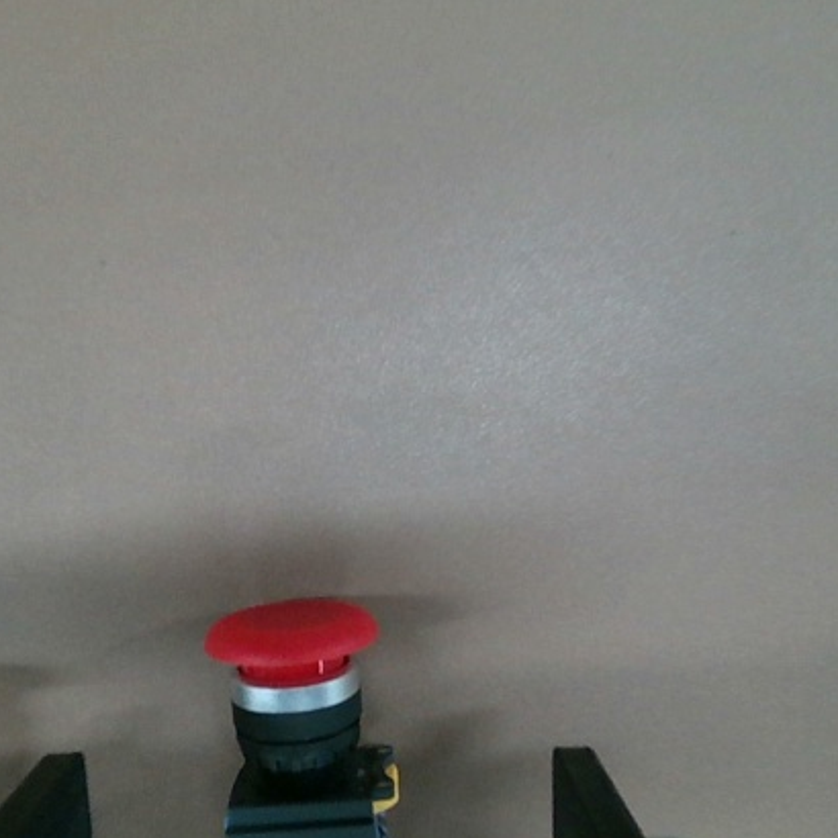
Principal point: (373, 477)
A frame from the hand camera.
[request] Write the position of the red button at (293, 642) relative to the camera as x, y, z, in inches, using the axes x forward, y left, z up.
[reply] (6.9, 0.7, -1.4)
